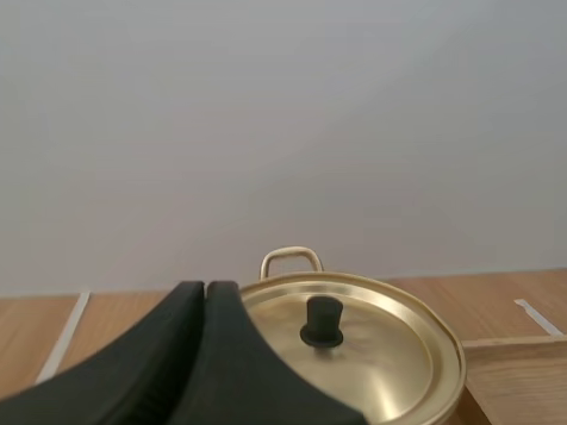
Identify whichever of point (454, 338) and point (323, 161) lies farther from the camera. Point (323, 161).
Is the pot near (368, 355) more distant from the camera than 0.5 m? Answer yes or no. No.
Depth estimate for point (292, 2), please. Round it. About 0.41 m.
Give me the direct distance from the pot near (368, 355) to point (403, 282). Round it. About 0.25 m.
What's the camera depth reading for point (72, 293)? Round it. About 0.49 m.
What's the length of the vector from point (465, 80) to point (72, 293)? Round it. About 0.46 m.
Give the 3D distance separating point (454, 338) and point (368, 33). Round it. About 0.28 m.
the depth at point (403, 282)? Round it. About 0.52 m.
